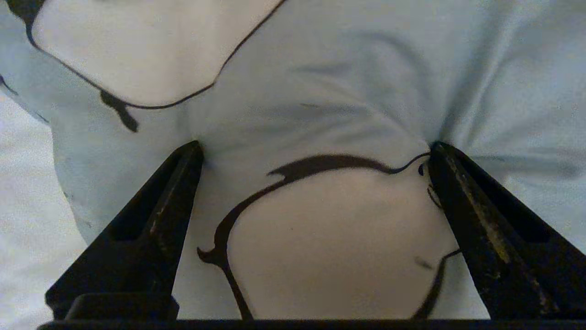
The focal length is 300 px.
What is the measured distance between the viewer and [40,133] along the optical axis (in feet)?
0.923

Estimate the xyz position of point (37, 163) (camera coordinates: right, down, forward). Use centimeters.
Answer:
(-24.0, -0.3, 27.4)

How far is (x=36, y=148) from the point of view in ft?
0.910

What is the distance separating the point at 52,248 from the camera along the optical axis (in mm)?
258

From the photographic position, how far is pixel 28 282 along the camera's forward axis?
250 mm

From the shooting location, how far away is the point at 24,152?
27.5 cm

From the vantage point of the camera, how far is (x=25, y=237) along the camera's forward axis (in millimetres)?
258

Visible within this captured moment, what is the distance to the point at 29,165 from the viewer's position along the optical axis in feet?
0.895

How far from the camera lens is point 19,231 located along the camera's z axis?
0.847 feet

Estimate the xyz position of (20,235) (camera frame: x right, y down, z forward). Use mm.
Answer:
(-240, 60, 258)

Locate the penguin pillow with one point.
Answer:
(347, 92)
